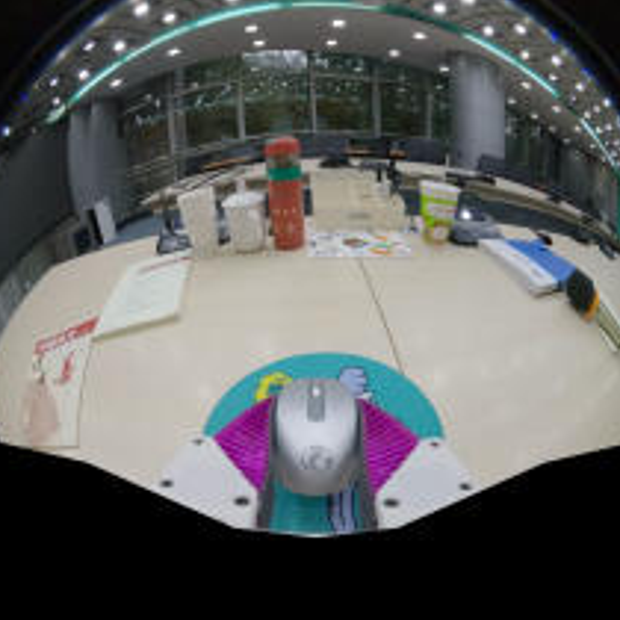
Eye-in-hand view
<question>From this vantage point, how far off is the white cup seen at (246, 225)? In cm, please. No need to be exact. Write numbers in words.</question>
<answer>forty-seven centimetres</answer>
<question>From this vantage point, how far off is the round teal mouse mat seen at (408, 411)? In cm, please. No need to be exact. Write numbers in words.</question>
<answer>twenty-two centimetres</answer>
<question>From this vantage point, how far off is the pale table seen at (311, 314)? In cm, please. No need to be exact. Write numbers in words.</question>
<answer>thirty-five centimetres</answer>
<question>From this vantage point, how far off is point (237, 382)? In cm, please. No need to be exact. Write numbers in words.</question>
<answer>twenty-six centimetres</answer>
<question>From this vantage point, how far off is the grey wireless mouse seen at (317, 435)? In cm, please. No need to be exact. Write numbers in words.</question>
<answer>twelve centimetres</answer>
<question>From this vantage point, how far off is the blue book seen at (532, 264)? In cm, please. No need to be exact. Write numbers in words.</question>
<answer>thirty-nine centimetres</answer>
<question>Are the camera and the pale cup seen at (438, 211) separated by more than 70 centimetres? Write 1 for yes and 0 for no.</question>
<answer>0</answer>
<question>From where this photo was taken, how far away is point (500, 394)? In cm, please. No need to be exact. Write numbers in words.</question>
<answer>twenty-two centimetres</answer>
